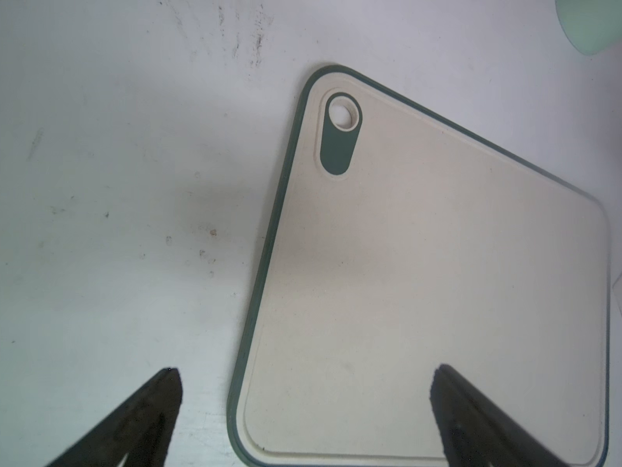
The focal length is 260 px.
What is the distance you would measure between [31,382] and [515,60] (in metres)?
0.490

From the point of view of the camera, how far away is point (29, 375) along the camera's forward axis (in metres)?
0.139

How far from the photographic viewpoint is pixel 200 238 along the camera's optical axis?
0.172m

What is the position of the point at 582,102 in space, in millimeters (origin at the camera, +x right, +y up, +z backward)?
(344, 156, -330)

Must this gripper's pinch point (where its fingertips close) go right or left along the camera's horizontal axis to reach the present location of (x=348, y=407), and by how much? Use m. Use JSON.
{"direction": "right", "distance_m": 0.028}

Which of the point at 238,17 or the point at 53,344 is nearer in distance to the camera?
the point at 53,344

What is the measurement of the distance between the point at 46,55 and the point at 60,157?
0.060 metres

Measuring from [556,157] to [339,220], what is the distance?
289 millimetres

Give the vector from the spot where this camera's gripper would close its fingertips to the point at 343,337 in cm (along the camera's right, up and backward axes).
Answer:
(2.4, -2.2, -9.9)

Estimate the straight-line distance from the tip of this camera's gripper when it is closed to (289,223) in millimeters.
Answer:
109

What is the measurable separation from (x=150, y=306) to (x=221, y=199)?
0.076 metres

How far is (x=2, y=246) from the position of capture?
0.459ft

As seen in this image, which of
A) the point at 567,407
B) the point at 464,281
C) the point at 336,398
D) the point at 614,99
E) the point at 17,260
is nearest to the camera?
the point at 17,260

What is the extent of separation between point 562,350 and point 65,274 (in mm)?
428

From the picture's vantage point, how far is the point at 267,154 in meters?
0.192

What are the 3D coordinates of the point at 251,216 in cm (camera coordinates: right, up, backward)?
(-4.2, 1.1, -18.4)

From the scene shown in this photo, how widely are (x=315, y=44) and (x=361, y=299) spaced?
0.198m

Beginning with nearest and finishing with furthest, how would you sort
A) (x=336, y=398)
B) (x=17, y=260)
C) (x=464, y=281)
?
(x=17, y=260)
(x=336, y=398)
(x=464, y=281)

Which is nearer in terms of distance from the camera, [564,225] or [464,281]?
[464,281]

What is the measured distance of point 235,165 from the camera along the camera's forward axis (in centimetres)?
18.4

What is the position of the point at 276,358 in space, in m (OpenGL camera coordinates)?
(-0.024, -0.079, -0.178)

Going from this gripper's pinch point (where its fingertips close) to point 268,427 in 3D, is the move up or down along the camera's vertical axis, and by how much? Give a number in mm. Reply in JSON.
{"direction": "down", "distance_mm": 69}

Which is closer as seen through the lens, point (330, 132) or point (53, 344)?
point (53, 344)

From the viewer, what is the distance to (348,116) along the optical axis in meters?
0.213

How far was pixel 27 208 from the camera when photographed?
145 millimetres

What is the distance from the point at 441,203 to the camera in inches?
9.28

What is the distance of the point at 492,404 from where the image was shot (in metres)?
0.075
